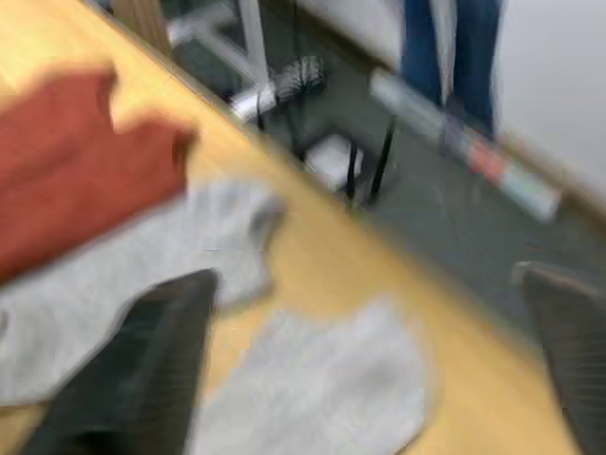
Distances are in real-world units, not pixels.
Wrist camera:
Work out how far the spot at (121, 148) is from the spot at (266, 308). 16.7 cm
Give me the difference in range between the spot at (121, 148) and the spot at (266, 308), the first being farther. 7.6 cm
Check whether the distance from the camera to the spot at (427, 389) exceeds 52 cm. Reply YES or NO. NO
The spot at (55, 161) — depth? 34.0 cm
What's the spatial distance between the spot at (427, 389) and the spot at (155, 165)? 22.8 cm
